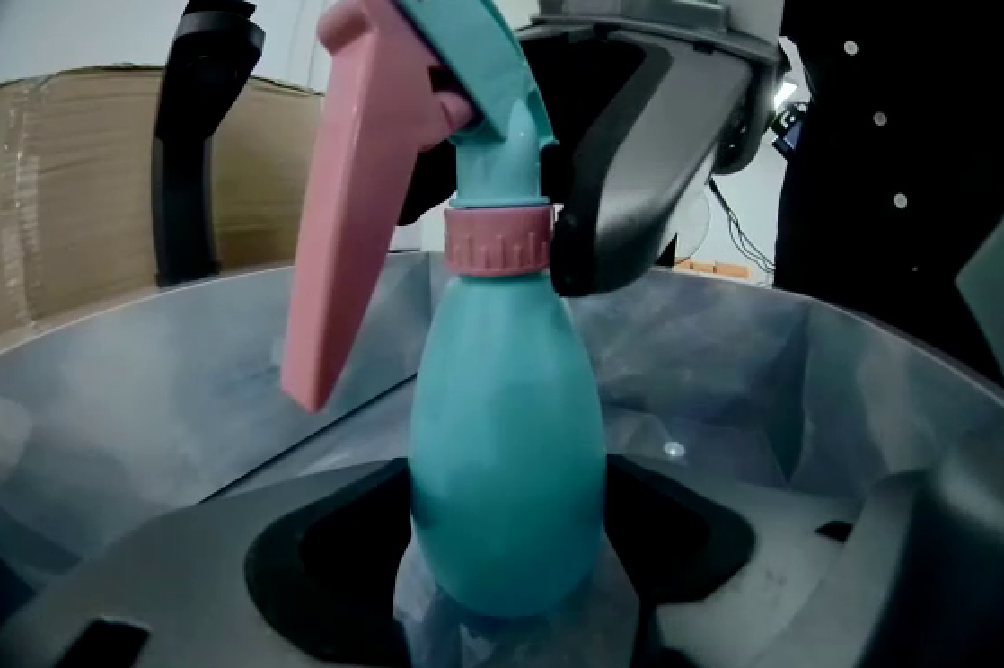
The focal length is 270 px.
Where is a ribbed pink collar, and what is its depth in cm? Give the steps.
Pixel: (500, 239)
Endpoints: (498, 207), (498, 275)
Apparent size = 275 - 207 = 68 px
Real size ≈ 1.5 cm
Distance = focal length × real size / apparent size = 270 × 1.5 / 68 = 6.0 cm
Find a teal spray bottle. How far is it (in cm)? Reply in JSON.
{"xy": [507, 444], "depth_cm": 5.8}
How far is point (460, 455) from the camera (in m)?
0.060
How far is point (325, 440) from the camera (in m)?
0.180
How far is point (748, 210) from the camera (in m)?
2.666
